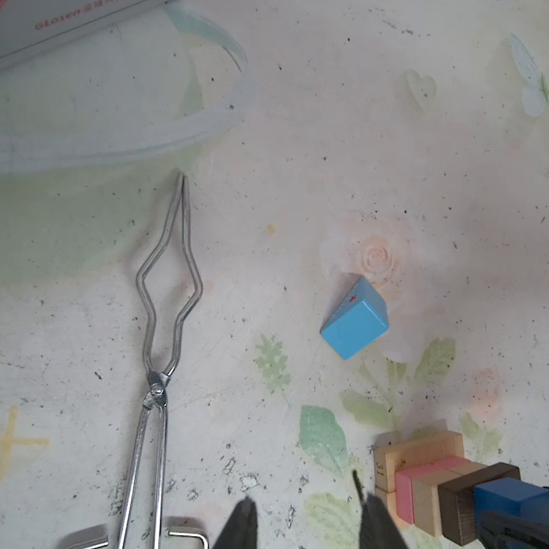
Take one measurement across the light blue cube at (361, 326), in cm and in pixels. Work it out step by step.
True span ≈ 3.3 cm
Opposite edges: (340, 303), (374, 340)
Apparent span = √((374 - 340)² + (340 - 303)²) = 50 px
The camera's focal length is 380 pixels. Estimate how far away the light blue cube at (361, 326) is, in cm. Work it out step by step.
Depth = focal length · true span / apparent span = 380 · 3.3 / 50 = 25.1 cm
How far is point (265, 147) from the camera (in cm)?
26.3
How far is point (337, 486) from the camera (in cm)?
26.2
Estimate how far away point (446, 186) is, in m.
0.338
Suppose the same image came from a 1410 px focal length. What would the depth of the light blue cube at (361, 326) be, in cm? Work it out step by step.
Depth = focal length · true span / apparent span = 1410 · 3.3 / 50 = 93.1 cm
